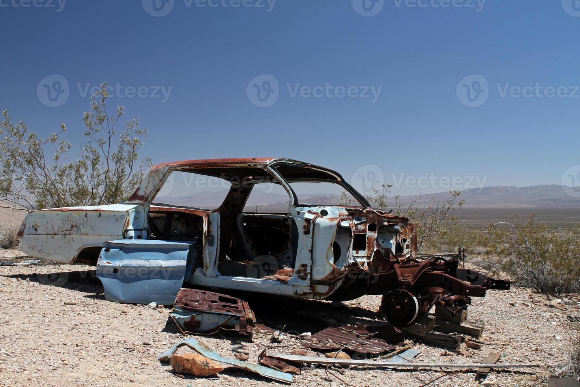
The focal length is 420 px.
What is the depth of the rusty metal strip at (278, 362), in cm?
373.0
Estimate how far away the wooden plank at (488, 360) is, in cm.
420.1
